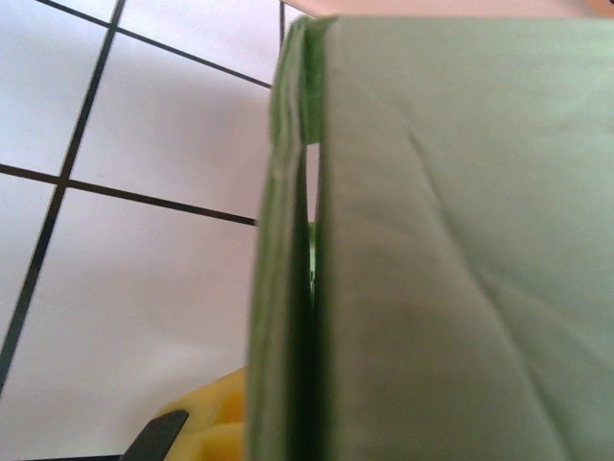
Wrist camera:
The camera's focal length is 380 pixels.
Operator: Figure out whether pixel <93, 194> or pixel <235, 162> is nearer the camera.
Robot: Pixel <93, 194>
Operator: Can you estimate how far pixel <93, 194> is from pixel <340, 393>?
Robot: 0.14m
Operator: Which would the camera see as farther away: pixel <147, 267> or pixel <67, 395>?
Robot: Pixel <147, 267>
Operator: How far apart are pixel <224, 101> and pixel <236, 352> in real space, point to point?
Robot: 0.14m
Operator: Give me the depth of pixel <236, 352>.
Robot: 0.16m
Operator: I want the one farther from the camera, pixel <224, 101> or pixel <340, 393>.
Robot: Pixel <224, 101>
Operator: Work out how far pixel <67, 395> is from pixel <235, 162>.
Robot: 0.13m
